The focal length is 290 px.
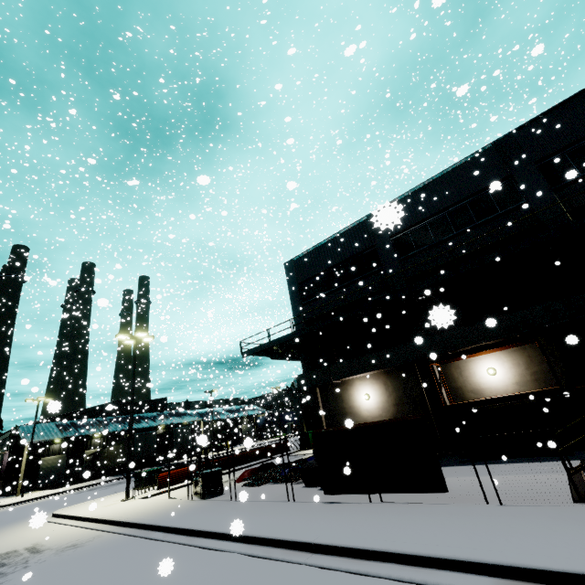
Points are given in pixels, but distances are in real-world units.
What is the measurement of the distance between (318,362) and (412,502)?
12.6 m

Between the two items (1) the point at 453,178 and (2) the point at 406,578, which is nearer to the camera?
(2) the point at 406,578

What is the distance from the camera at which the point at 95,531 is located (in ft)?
40.6

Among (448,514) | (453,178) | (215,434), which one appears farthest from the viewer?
(215,434)

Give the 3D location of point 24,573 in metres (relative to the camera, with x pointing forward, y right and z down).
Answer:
(8.88, -8.15, 8.54)

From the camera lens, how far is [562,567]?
13.9ft

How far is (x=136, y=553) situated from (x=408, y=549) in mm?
8249

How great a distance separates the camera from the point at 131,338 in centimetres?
2133

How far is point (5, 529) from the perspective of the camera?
16359 millimetres

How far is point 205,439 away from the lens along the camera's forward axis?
14.0 ft

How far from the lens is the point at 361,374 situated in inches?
685

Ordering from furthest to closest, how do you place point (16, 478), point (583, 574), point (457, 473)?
point (16, 478), point (457, 473), point (583, 574)

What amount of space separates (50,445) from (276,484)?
43.2 metres

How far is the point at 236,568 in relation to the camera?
673 cm

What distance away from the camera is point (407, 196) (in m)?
19.3

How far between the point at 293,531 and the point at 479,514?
4433mm

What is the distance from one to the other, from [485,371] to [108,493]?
1151 inches

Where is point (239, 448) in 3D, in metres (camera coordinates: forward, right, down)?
(47.97, -8.77, 25.56)

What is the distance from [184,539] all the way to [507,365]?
1524cm

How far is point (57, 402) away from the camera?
4496 millimetres

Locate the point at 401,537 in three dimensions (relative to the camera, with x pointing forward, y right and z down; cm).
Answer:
(614, 229, 513)

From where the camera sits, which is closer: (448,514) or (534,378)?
(448,514)

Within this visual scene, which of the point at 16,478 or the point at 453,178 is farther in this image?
the point at 16,478
